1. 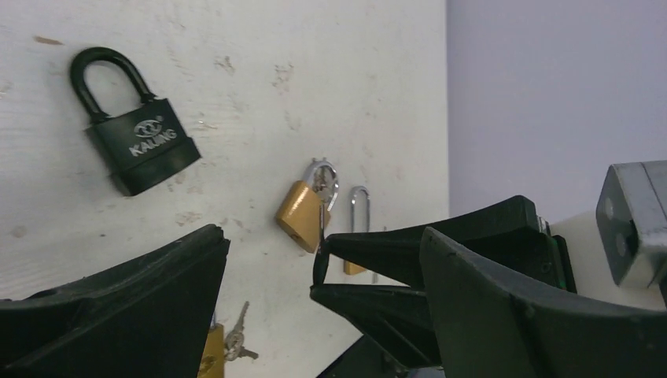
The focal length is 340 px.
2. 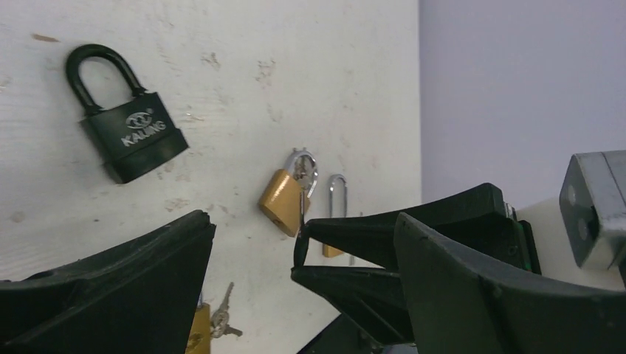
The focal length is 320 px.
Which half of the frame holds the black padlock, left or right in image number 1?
left
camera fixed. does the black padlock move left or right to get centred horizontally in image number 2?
right
